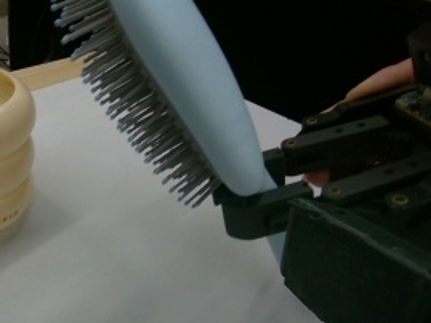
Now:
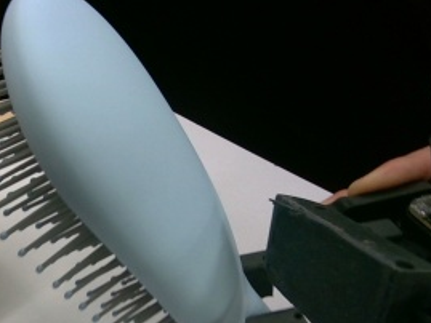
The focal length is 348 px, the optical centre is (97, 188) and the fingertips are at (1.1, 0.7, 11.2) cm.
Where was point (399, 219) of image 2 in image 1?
[388, 114]
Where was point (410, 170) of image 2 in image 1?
[398, 74]
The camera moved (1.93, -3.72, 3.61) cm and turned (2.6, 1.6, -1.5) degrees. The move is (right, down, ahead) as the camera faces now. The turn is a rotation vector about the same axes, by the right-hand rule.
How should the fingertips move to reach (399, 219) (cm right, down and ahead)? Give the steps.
Match in image 1: (388, 114)
Lens distortion: small
Corrected for the turn = (388, 114) rotated by (-2.6, -1.6, 1.5) degrees = (371, 139)
Shift in y = 139 − 219 = -80 px
Pixels from centre = 139 − 188 = -49 px
Depth = (focal length × move down − pixels from centre × move ahead) ÷ shift = (348 × (-3.72) − (-49) × 3.61) ÷ (-80) = (-1294.56 − (-176.89)) ÷ (-80) = -1117.67 ÷ (-80) = 14.0 cm
Right of the camera ≈ 12.3 cm
Down from the camera ≈ 1.3 cm
Offset = (right, down, depth) − fingertips = (12.3, 1.3, 14.0) − (1.1, 0.7, 11.2) = (11.2, 0.6, 2.8) cm
Between the fingers? no
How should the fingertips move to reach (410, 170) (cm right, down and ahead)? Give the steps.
Match in image 1: (398, 74)
Lens distortion: small
Corrected for the turn = (398, 74) rotated by (-2.6, -1.6, 1.5) degrees = (380, 101)
Shift in y = 101 − 170 = -69 px
Pixels from centre = 101 − 188 = -87 px
Depth = (focal length × move down − pixels from centre × move ahead) ÷ shift = (348 × (-3.72) − (-87) × 3.61) ÷ (-69) = (-1294.56 − (-314.07)) ÷ (-69) = -980.49 ÷ (-69) = 14.2 cm
Right of the camera ≈ 13.0 cm
Down from the camera ≈ -0.7 cm
Offset = (right, down, depth) − fingertips = (13.0, -0.7, 14.2) − (1.1, 0.7, 11.2) = (11.9, -1.4, 3.0) cm
Between the fingers? no
